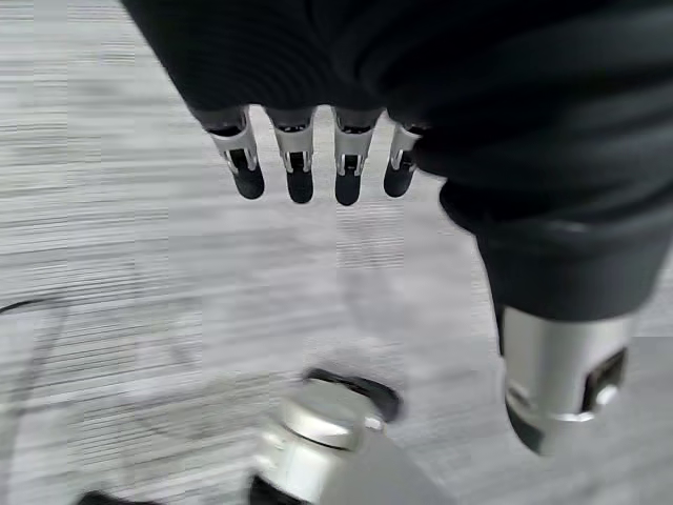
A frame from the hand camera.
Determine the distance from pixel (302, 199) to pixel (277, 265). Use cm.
About 43.9 centimetres.
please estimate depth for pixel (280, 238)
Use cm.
About 63.1 centimetres.
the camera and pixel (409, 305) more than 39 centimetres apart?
Yes.
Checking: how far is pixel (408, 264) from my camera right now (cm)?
About 67.5 centimetres.
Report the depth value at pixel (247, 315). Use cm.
About 59.8 centimetres.
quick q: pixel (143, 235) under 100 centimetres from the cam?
Yes.
